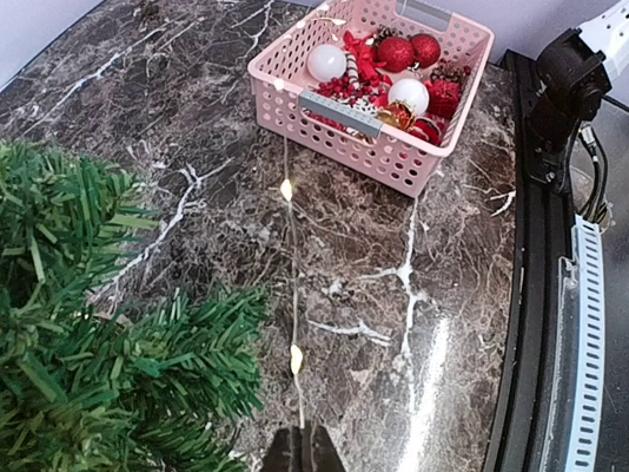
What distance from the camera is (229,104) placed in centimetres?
44.9

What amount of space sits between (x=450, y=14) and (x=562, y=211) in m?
0.298

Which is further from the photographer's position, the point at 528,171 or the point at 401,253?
the point at 528,171

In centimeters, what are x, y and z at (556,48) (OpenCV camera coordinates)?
(28.5, -21.4, 37.9)

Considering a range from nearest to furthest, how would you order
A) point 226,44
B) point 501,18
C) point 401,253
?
point 401,253
point 226,44
point 501,18

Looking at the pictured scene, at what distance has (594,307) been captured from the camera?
362 mm

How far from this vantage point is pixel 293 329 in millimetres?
324

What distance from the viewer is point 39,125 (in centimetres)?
40.7

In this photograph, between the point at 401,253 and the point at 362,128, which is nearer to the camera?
the point at 362,128

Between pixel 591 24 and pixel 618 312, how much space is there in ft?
1.079

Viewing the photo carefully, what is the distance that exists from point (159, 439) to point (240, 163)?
294 millimetres

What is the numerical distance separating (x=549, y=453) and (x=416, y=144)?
30.0 centimetres

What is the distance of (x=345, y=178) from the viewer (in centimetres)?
40.9

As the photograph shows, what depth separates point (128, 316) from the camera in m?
0.312

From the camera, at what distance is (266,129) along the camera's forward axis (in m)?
0.433

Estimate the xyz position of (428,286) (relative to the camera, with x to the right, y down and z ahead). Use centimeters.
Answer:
(10.4, 4.6, 35.7)

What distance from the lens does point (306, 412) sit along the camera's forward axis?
0.956 feet
